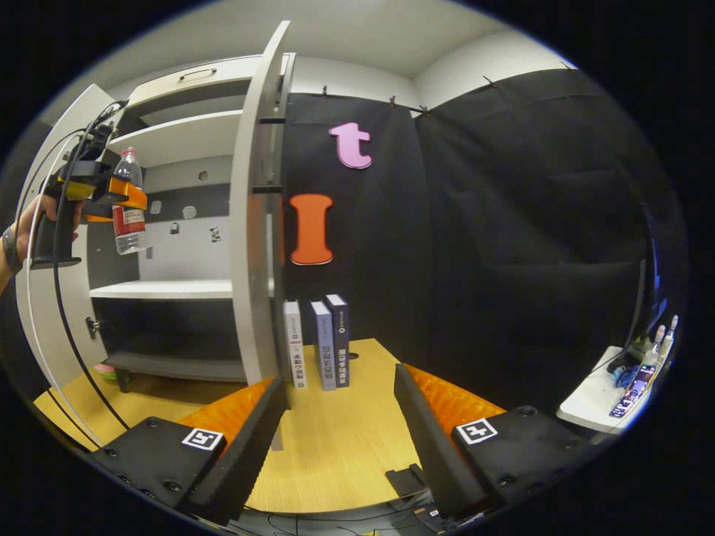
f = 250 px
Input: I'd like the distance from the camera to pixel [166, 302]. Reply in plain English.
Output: Close to 58.8 cm.
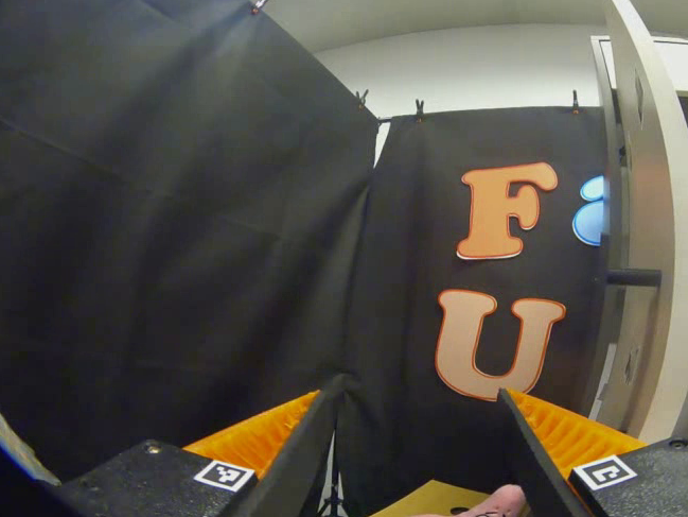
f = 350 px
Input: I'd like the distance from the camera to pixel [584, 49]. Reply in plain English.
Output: Close to 105.8 cm.
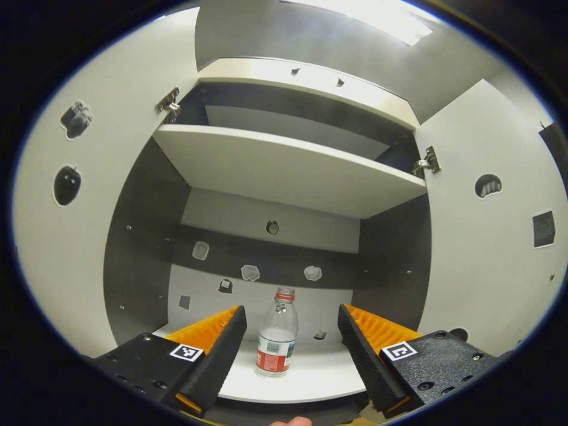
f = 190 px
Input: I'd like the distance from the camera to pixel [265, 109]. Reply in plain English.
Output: Close to 37.0 cm.
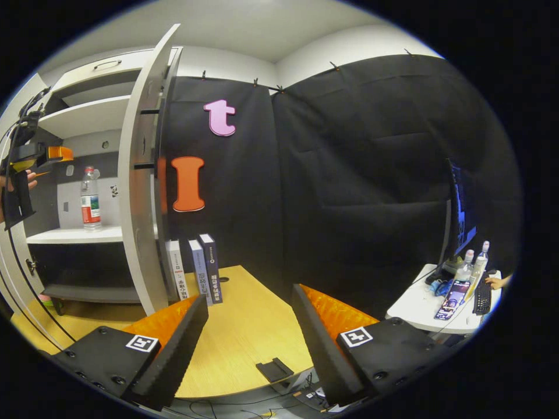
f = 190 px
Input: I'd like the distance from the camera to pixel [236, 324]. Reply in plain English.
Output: Close to 48.3 cm.
